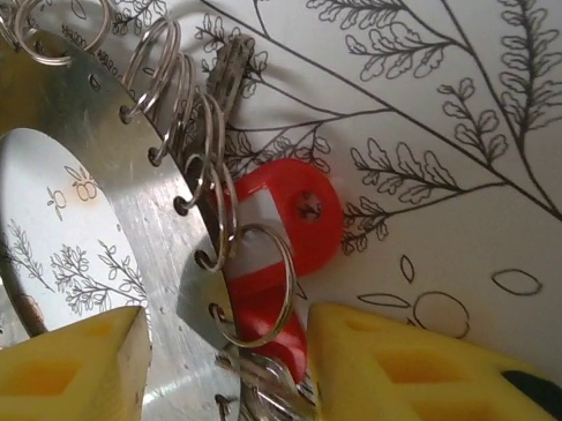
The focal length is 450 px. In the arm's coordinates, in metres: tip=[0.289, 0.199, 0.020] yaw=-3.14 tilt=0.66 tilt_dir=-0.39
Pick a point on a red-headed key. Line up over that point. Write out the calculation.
Red-headed key: pixel (294, 211)
Where the gripper would land: (230, 323)
Gap right in the image ≈ 0.012 m
Gap up in the image ≈ 0.025 m
Image right, in the arm's axes = (cos(yaw), sin(yaw)) = (cos(-3.14), sin(-3.14)) = (-1.000, -0.002)
Image up, in the arm's axes = (-sin(yaw), cos(yaw)) = (0.002, -1.000)
Move = gap right × image right + gap up × image up = 0.012 × (-1.000, -0.002) + 0.025 × (0.002, -1.000) = (-0.012, -0.025) m
New position = tip + move = (0.289, 0.199) + (-0.012, -0.025) = (0.277, 0.174) m
Length of the move = √((-0.012)² + (-0.025)²) = 0.028 m
Lined up before moving (within 0.02 m)? 0.028 ≥ 0.02, so no
